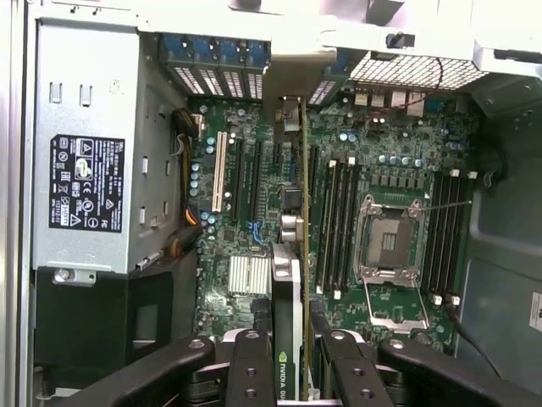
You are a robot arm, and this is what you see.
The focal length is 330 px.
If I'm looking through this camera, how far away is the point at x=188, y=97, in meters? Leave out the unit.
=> 0.361
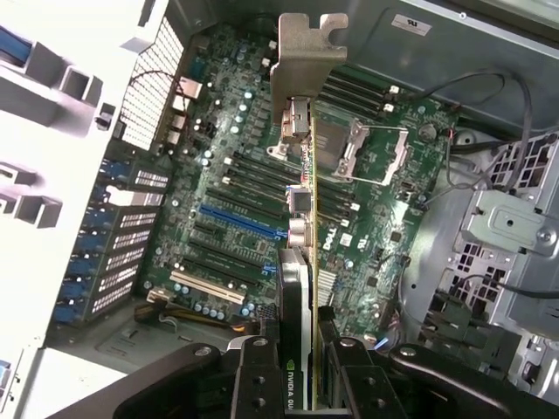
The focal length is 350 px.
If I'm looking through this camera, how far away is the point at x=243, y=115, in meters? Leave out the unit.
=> 0.389
